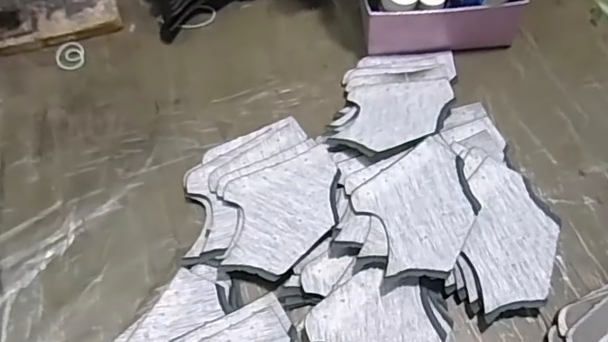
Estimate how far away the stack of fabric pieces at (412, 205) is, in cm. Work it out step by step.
Opposite edges: (391, 157), (449, 273)
Real size ~ 11.5 cm
Size in the image = sqrt((449 - 391)**2 + (273 - 157)**2) = 130 px
Focal length ~ 520 px
Depth = focal length * real size / size in the image = 520 * 11.5 / 130 = 46.0 cm
